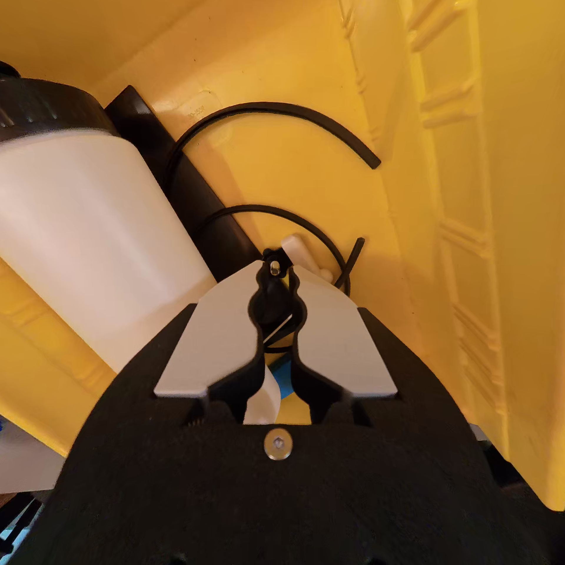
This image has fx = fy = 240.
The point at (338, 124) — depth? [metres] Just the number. 0.127
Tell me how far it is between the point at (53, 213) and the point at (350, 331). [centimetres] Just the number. 11.8
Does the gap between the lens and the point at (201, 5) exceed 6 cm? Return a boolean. True
